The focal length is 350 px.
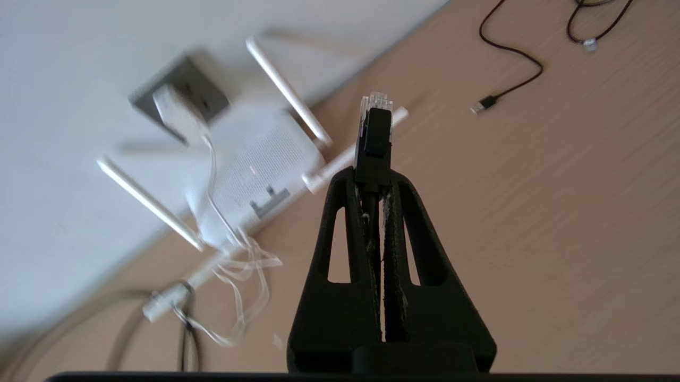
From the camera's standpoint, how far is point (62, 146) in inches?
15.35

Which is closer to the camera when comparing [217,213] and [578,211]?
[578,211]

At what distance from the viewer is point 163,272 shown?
553 millimetres

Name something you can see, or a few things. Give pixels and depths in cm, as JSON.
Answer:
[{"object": "white adapter", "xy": [172, 109], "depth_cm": 39.8}, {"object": "router", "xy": [249, 170], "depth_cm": 51.1}, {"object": "dark grey wall socket", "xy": [205, 84], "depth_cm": 43.1}]

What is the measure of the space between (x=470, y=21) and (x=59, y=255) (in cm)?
69.7

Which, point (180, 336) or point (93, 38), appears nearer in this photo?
point (93, 38)

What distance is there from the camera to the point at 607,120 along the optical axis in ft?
1.298

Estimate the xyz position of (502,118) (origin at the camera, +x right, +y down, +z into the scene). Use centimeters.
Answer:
(20.8, -9.7, 44.3)

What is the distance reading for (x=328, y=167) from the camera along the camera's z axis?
1.609 ft

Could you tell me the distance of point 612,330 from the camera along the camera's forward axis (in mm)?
320

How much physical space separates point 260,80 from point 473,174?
30.5cm

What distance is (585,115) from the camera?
40.7cm

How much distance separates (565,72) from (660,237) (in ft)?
0.723

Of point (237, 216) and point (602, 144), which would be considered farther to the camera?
point (237, 216)

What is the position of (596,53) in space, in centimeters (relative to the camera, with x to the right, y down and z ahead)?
(31.7, -17.4, 42.6)

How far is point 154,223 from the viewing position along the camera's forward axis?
552 mm

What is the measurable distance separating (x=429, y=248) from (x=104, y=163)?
456 mm

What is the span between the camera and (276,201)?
1.622 feet
